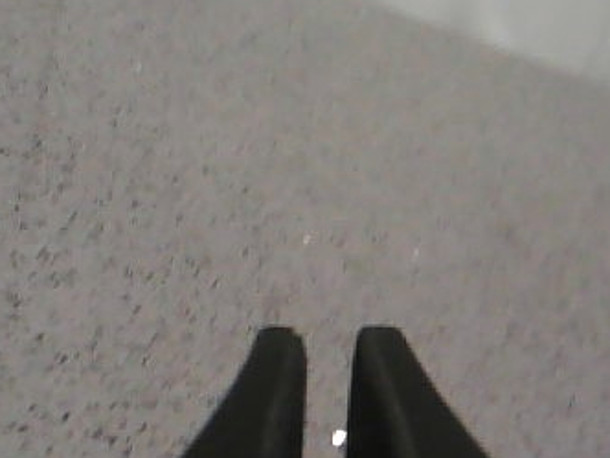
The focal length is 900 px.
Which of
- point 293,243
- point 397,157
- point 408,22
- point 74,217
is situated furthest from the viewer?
point 408,22

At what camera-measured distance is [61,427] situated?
0.279m

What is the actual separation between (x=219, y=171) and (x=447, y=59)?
234mm

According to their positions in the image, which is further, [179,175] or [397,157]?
[397,157]

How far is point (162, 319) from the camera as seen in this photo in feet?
1.063

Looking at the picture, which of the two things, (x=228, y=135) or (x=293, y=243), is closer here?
(x=293, y=243)

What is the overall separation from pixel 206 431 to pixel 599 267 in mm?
392

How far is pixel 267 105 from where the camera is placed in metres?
0.456

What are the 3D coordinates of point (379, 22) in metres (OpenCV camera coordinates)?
(0.049, -0.135, 0.583)

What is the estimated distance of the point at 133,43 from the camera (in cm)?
45.7

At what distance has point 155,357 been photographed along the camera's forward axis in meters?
0.311

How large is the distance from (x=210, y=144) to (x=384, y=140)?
0.338ft

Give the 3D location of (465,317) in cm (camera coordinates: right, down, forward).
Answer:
(6.7, 3.7, 38.3)

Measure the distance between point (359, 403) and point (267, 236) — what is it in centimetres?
27.9

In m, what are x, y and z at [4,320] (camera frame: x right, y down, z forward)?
(-0.097, 0.029, 0.301)

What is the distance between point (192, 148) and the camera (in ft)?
1.334

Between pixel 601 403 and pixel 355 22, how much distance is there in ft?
0.973

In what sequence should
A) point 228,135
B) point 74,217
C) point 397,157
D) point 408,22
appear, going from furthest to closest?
point 408,22, point 397,157, point 228,135, point 74,217

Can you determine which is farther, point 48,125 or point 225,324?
point 48,125

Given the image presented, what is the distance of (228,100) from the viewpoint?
448 mm

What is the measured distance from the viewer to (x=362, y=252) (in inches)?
15.46

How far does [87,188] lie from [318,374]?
0.388 feet

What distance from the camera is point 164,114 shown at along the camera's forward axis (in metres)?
0.419
